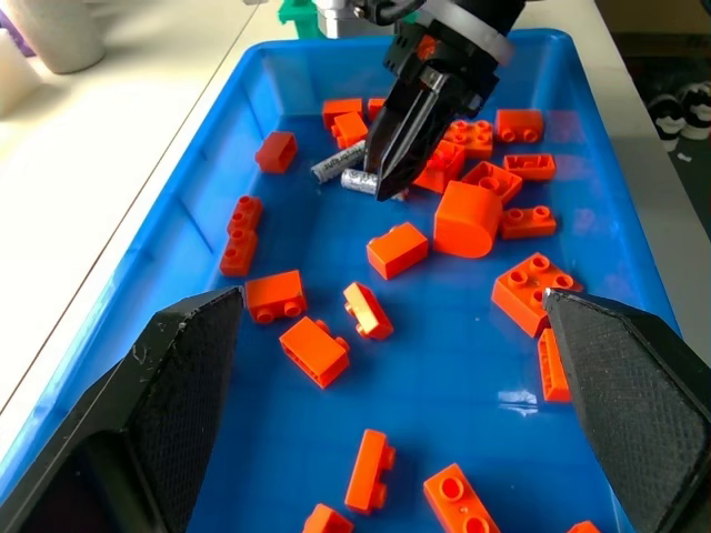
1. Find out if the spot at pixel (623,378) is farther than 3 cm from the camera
yes
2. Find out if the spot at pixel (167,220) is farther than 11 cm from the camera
yes
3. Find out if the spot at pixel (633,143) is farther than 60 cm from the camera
no
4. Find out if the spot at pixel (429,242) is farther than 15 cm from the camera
yes
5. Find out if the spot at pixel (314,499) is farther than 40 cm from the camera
no
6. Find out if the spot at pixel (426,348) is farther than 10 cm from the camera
yes
